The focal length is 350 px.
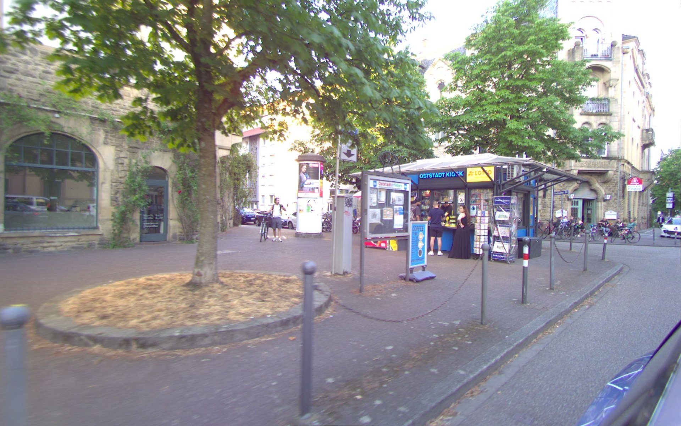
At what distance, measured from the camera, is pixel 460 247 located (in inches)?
410

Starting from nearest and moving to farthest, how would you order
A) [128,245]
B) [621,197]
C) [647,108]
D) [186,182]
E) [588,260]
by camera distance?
[588,260]
[128,245]
[186,182]
[621,197]
[647,108]

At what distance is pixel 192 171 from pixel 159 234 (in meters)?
2.48

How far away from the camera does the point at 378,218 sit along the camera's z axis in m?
6.41

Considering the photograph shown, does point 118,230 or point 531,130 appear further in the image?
point 531,130

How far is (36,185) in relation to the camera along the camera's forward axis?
550 inches

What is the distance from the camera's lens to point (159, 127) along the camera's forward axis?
6319 millimetres

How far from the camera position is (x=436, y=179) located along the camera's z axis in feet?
38.3

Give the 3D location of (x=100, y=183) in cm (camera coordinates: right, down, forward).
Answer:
(-759, -79, 1134)

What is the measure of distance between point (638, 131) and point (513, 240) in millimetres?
29086

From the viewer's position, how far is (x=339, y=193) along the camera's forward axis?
7.68m

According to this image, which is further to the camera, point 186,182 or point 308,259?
point 186,182

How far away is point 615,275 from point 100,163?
49.2 ft

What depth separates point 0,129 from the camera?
31.3 ft

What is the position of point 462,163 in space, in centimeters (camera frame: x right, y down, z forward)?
(352, -121, 980)

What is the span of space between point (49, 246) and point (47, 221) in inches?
102

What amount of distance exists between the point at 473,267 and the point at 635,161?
27222 millimetres

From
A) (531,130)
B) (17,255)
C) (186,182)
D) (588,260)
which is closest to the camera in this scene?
(17,255)

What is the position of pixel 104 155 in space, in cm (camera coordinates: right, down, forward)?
(-748, -167, 1136)

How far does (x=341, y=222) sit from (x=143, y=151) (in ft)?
26.2

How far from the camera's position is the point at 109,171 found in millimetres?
11487

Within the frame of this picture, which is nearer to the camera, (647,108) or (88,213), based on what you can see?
(88,213)

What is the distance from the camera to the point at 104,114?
36.8 feet
